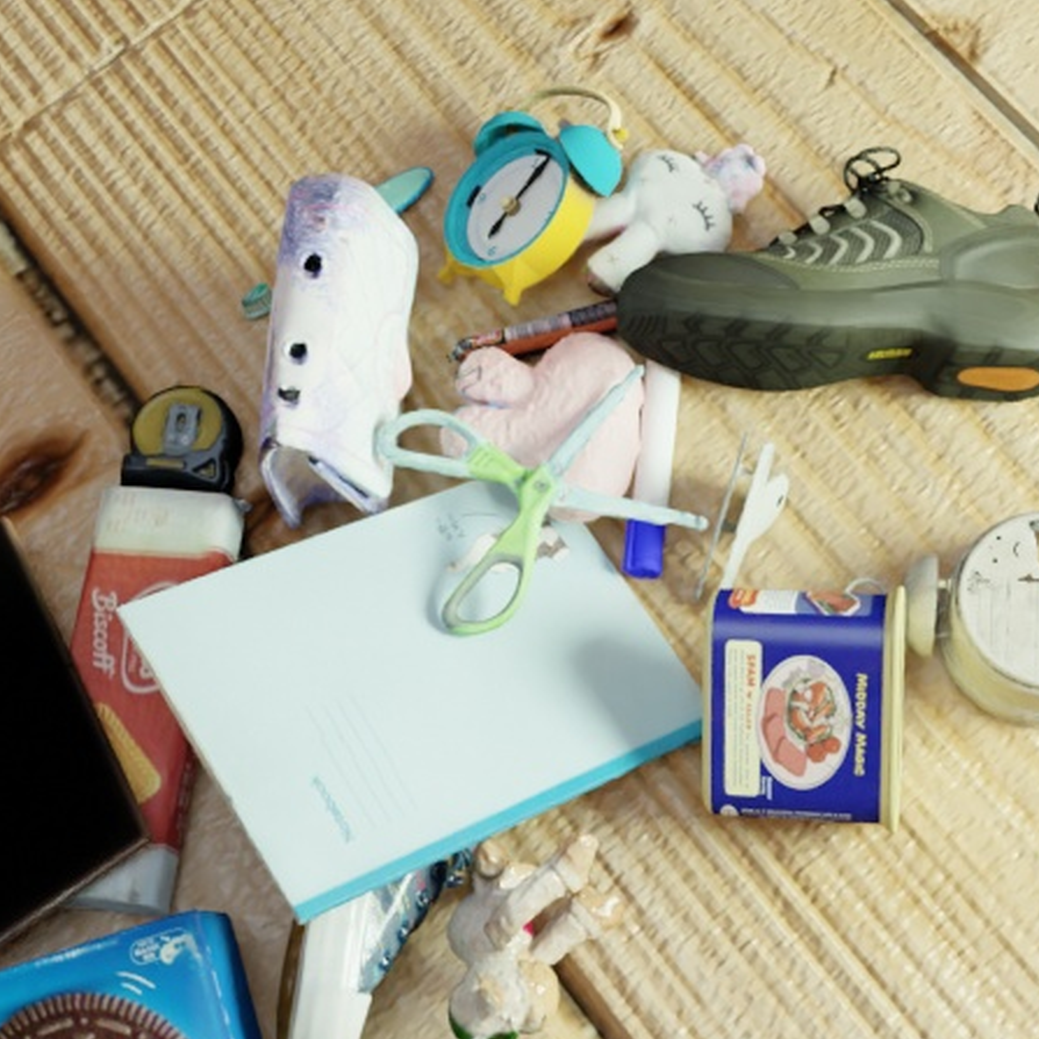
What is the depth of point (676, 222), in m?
1.150
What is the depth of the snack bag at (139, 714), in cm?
111.0
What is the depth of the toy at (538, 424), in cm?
112.1
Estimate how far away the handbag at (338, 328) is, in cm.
111.4
